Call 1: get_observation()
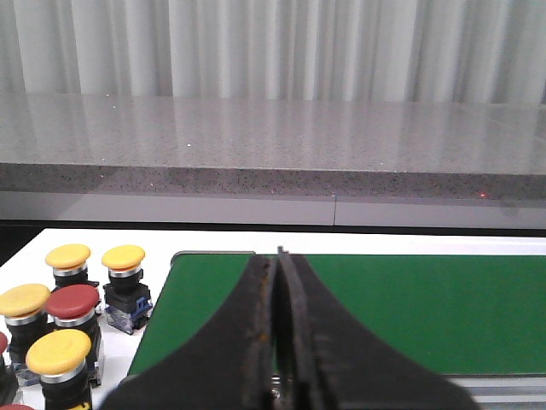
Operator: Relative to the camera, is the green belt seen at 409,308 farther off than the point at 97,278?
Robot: No.
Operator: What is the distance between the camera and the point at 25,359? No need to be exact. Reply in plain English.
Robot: From the viewpoint of this photo, the point at 25,359 is 33 centimeters away.
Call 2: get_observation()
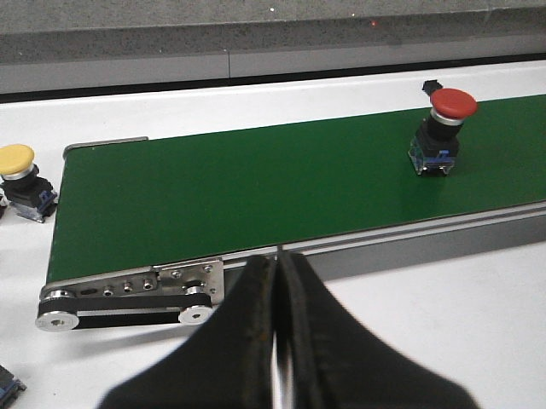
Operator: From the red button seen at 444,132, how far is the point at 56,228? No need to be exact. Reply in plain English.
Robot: The Euclidean distance from the red button seen at 444,132 to the point at 56,228 measures 33 centimeters.
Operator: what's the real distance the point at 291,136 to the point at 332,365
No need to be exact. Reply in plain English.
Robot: The direct distance between the point at 291,136 and the point at 332,365 works out to 37 centimeters.
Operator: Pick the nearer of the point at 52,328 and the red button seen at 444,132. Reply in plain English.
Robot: Comparing how far the point at 52,328 and the red button seen at 444,132 are from the camera, the nearer is the point at 52,328.
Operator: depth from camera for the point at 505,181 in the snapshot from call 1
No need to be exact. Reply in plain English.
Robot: In camera coordinates, the point at 505,181 in the snapshot from call 1 has a depth of 56 centimeters.
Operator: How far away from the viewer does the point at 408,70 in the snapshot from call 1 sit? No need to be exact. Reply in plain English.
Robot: The distance from the camera to the point at 408,70 in the snapshot from call 1 is 101 centimeters.
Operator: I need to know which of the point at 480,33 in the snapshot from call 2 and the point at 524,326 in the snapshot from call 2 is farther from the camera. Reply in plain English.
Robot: Ranking the point at 480,33 in the snapshot from call 2 and the point at 524,326 in the snapshot from call 2 by depth, the farther comes out as the point at 480,33 in the snapshot from call 2.
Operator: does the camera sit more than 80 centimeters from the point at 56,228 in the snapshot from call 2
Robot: No.
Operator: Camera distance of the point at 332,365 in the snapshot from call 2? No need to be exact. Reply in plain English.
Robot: The point at 332,365 in the snapshot from call 2 is at a depth of 6 centimeters.
